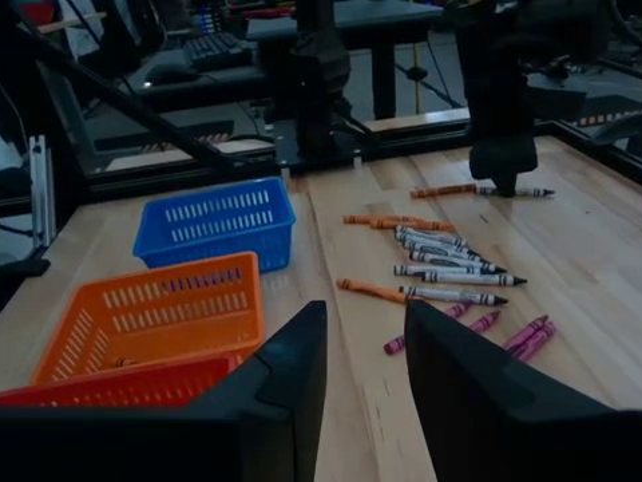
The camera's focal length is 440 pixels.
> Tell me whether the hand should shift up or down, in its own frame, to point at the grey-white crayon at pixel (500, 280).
Move the gripper down.
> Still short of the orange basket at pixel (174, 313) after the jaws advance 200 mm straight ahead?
Yes
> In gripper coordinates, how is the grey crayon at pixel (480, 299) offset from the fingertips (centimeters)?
Measured from the fingertips in gripper coordinates, the grey crayon at pixel (480, 299) lies 12.4 cm right, 12.1 cm down and 23.7 cm forward.
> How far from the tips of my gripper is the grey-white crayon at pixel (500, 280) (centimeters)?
I estimate 31.9 cm.
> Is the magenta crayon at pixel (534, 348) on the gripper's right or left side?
Right.
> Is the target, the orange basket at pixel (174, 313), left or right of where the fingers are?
From what I can see, left.
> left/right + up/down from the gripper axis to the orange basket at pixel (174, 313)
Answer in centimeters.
Move the gripper 14.2 cm left and 13.8 cm down.
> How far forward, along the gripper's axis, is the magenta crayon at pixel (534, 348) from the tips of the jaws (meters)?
0.178 m ahead.
